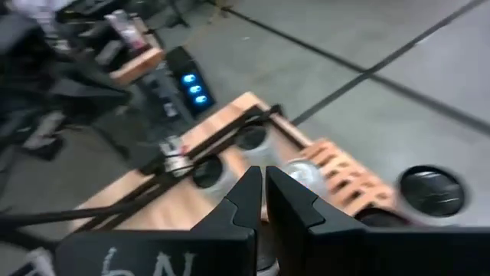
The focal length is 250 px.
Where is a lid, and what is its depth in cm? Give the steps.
Location: (208, 169)
Edge pixels: (194, 182), (220, 161)
Size in pixels = sqrt((220 - 194)^2 + (182 - 161)^2) = 33 px
Actual size ≈ 4.5 cm
Depth = focal length * actual size / size in pixels = 250 * 4.5 / 33 = 34.1 cm
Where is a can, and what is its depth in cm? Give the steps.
Location: (302, 169)
Edge pixels: (290, 161), (326, 187)
Size in pixels = sqrt((326 - 290)^2 + (187 - 161)^2) = 44 px
Actual size ≈ 5.6 cm
Depth = focal length * actual size / size in pixels = 250 * 5.6 / 44 = 31.8 cm
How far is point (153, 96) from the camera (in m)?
2.370
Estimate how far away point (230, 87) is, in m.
2.529
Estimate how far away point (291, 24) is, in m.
2.945
